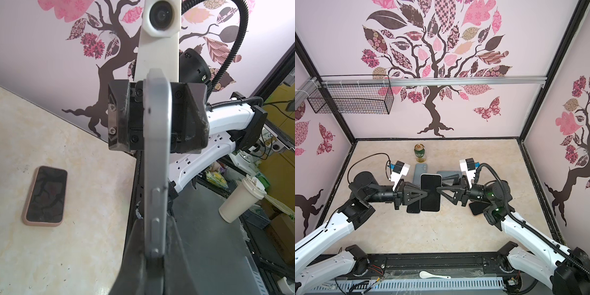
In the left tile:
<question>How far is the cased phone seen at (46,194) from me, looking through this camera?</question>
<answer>I'd say 41.5 cm.</answer>
